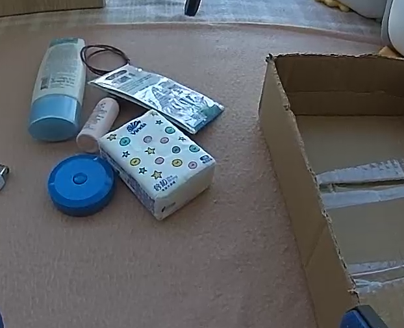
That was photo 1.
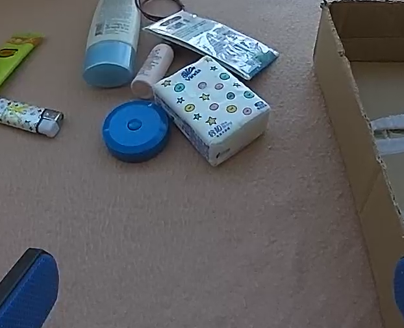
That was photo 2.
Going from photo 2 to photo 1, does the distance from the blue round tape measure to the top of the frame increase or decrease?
Increase.
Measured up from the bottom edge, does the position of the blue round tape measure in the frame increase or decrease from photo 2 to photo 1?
Decrease.
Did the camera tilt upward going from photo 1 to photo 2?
No.
